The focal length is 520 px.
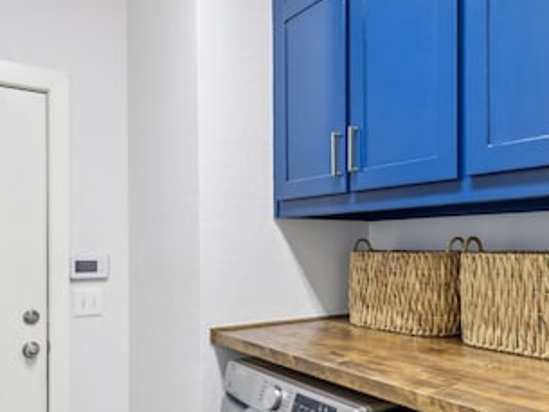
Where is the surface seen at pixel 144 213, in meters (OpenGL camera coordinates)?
(-0.53, -0.04, -2.22)

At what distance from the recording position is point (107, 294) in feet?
7.68

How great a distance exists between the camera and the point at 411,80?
4.62ft

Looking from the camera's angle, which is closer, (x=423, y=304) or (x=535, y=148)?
(x=535, y=148)

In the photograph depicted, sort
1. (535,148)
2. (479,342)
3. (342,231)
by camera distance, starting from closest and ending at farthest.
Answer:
(535,148) < (479,342) < (342,231)

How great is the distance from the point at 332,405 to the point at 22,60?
190 cm

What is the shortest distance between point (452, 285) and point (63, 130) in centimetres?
169

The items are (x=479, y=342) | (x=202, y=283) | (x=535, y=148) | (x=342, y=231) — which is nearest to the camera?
(x=535, y=148)

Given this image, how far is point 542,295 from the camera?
1.20 meters

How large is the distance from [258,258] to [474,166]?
34.8 inches

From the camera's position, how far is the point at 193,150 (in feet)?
6.00

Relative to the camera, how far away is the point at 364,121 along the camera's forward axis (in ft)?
5.12

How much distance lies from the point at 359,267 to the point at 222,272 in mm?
477

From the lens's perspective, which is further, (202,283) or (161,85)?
(161,85)

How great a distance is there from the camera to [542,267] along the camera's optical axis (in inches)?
48.0

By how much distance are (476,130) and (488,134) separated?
4 centimetres

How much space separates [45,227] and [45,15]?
887mm

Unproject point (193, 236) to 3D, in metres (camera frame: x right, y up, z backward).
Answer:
(-0.27, -0.11, -1.80)

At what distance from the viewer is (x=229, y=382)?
160 centimetres

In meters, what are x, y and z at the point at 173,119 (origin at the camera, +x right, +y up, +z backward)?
(-0.36, 0.31, -1.99)

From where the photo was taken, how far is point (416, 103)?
1.39 metres

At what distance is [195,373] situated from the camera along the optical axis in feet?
5.79

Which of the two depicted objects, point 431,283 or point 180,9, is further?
point 180,9
